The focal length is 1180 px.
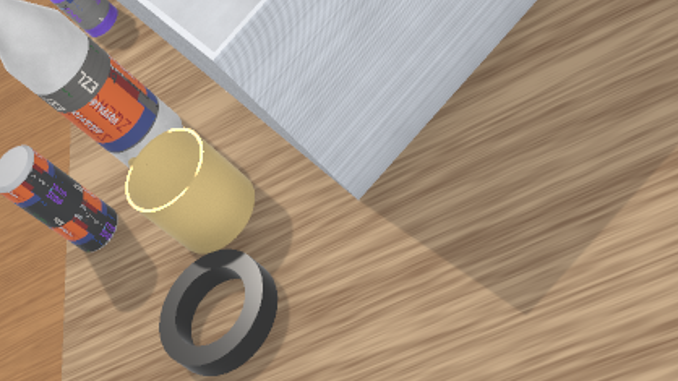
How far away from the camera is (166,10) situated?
1.341m

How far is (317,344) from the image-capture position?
98.5 cm

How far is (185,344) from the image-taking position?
1030 millimetres

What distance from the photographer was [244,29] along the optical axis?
0.889 meters

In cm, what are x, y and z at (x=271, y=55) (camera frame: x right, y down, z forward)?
(-5.3, -10.5, 91.5)

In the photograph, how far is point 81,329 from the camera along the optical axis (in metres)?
1.148

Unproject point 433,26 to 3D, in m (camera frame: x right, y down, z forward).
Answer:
(0.080, -0.138, 0.996)

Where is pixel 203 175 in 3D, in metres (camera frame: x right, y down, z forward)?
(-0.121, -0.013, 1.050)

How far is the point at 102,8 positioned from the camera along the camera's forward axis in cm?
137.5

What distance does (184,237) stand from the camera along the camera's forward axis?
1087mm

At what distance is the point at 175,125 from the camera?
1.213 metres

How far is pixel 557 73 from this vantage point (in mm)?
996
